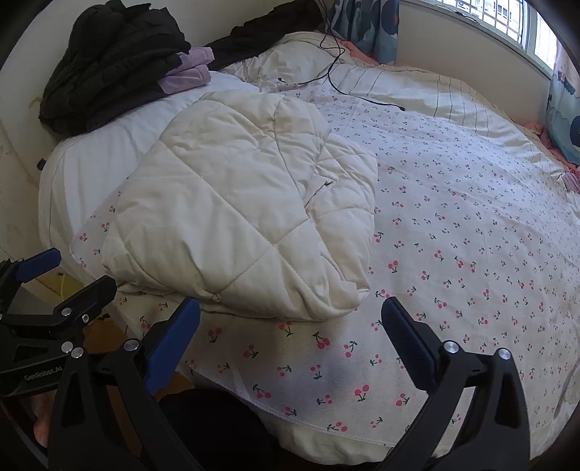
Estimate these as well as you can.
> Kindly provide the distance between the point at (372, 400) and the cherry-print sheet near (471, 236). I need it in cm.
28.7 cm
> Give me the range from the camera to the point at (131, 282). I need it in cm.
16.8 cm
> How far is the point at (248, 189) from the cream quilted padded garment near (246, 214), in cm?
2.6 cm
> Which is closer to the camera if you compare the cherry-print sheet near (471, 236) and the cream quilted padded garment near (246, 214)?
the cream quilted padded garment
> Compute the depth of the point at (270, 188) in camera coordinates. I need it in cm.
19.2 cm
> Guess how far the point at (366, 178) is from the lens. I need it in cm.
28.5 cm
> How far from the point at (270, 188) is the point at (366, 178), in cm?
15.7 cm
